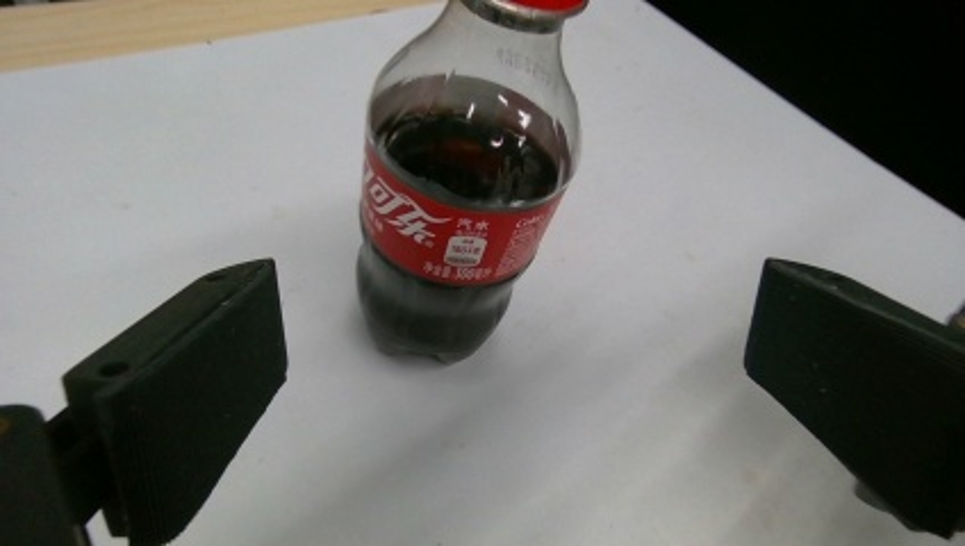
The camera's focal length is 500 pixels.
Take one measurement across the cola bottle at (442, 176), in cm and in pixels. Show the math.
True size ≈ 5.7 cm
Edge pixels: (364, 172), (568, 185)
Size in pixels = sqrt((568 - 364)^2 + (185 - 172)^2) = 204 px
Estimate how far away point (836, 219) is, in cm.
33.4
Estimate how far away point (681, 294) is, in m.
0.260
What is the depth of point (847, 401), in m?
0.077
